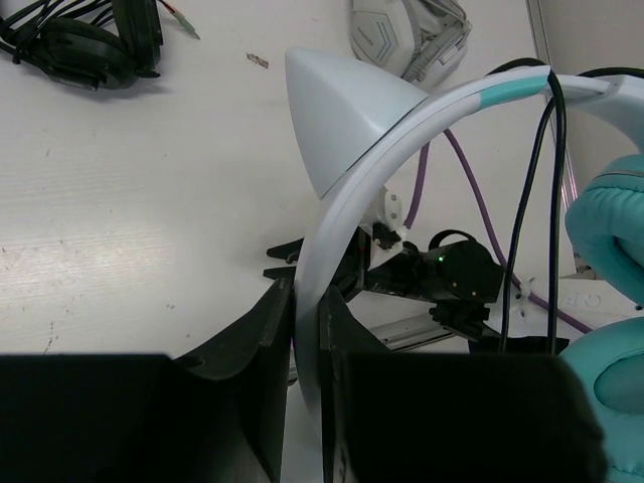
What's the camera's distance to the spot seen at column 609, row 231?
14.6 cm
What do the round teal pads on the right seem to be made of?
They seem to be made of soft padding with a smooth, leather-like cover.
For the white headband seen at column 403, row 131 and the spot at pixel column 21, row 61, whose distance to the camera is larger?
The spot at pixel column 21, row 61
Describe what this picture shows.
A black gripper holds the white band of a headset with teal ear pads and cat-like ears above a scuffed white surface, where other headsets, cables and a small black robot arm can be seen.
